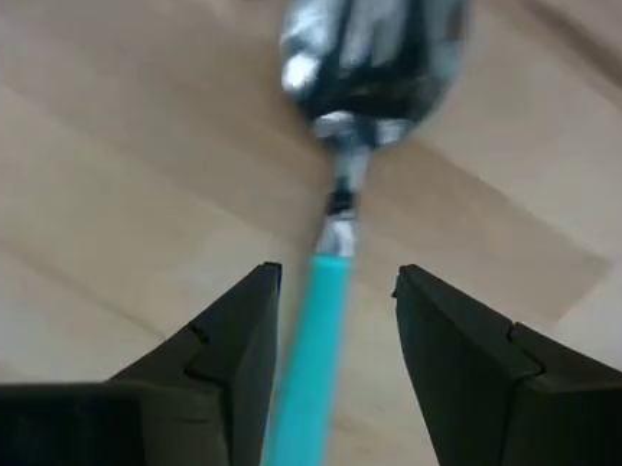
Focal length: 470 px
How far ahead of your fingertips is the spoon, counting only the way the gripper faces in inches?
0.7 inches.
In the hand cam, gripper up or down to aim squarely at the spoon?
Up.
